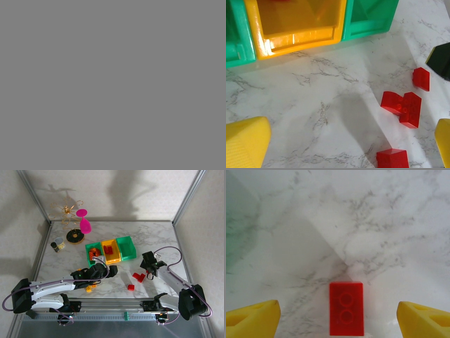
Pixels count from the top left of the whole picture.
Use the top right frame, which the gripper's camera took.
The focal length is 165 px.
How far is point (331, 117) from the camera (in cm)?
24.8
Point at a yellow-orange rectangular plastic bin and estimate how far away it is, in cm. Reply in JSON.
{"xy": [296, 41], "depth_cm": 21.0}
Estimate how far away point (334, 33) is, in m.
0.239
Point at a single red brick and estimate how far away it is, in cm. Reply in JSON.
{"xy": [393, 161], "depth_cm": 24.7}
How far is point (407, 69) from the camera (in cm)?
37.4
